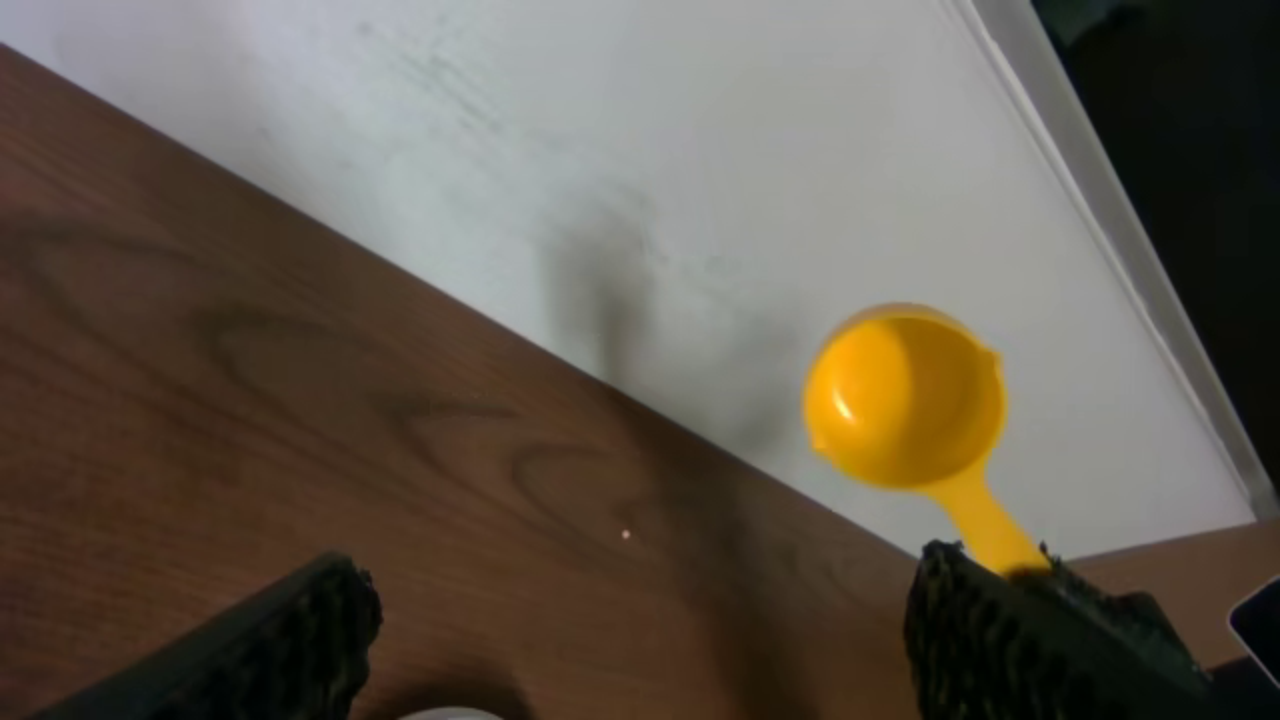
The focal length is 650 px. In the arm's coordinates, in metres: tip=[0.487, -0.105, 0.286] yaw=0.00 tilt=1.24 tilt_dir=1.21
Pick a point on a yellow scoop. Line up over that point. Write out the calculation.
Yellow scoop: pixel (905, 393)
Spot straight below the gripper: below the image
Gap right in the image: about 0.132 m
Gap up in the image: about 0.099 m
Image right, in the arm's axes = (cos(yaw), sin(yaw)) = (cos(0.00), sin(0.00)) = (1.000, 0.000)
Image up, in the arm's axes = (-sin(yaw), cos(yaw)) = (0.000, 1.000)
Move = gap right * image right + gap up * image up = 0.132 * (1.000, 0.000) + 0.099 * (0.000, 1.000) = (0.132, 0.099) m
Goal = tip + move = (0.487, -0.105) + (0.132, 0.099) = (0.619, -0.006) m
Length of the move = sqrt(0.132^2 + 0.099^2) = 0.165 m
Already lined up (within 0.02 m)? 0.165 >= 0.02, so no
